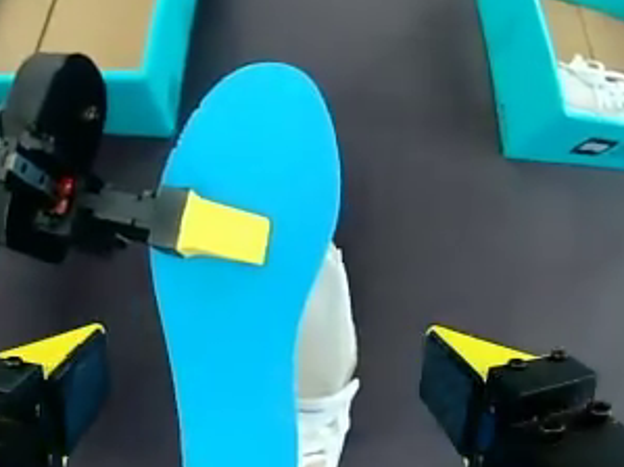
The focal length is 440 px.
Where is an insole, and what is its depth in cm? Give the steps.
Location: (257, 151)
Opposite edges: (152, 281), (303, 304)
Span in pixels = sqrt((303 - 152)**2 + (304 - 281)**2) = 153 px
Real span ~ 7.1 cm
Distance from the camera = focal length * real span / span in pixels = 440 * 7.1 / 153 = 20.4 cm
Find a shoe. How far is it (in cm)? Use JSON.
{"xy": [591, 88], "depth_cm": 44.4}
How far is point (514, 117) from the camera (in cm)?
47.4
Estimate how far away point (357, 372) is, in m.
0.43
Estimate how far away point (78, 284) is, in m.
0.46
